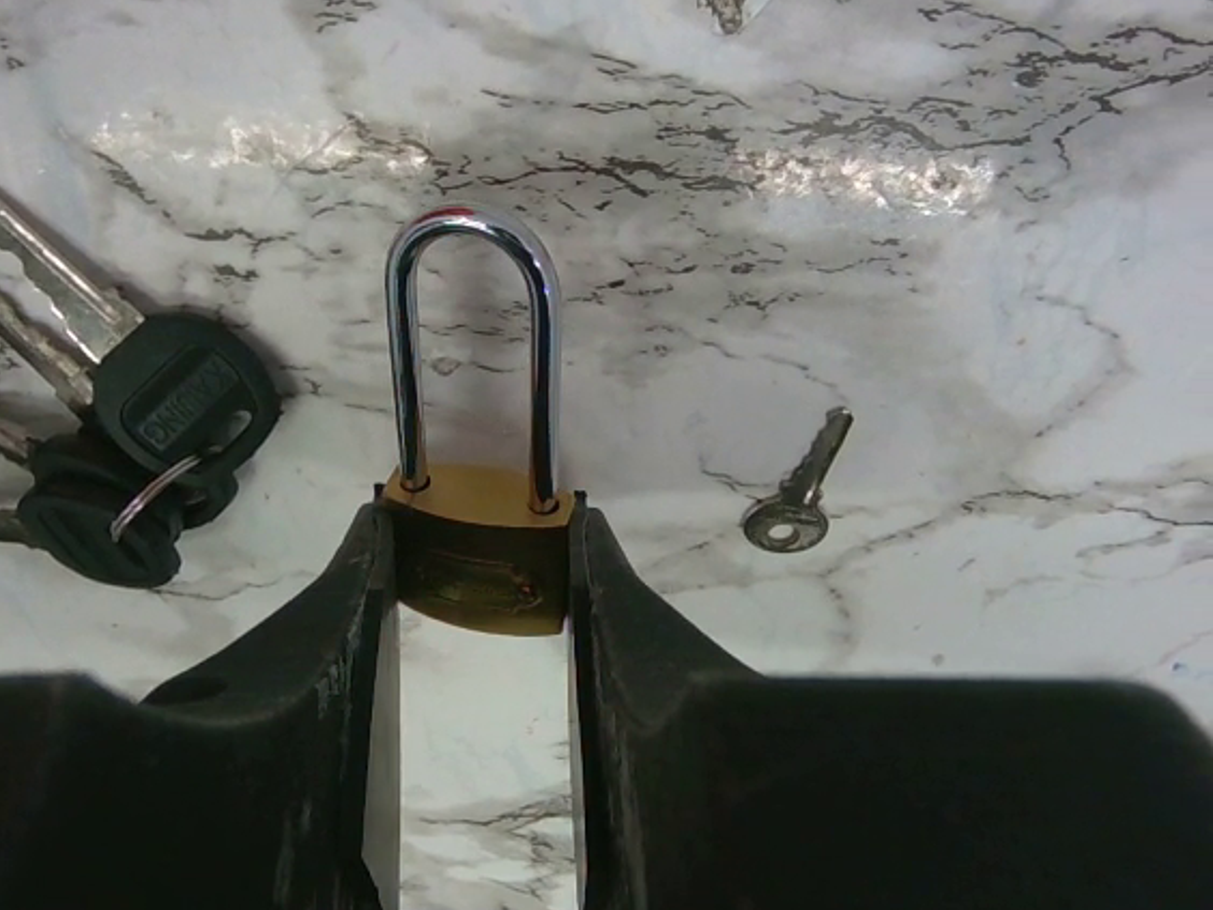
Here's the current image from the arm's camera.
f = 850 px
The width of the brass padlock is 0.024 m.
Comparing how far the key located at (x=786, y=521) and the brass padlock are from the camera, the nearer is the brass padlock.
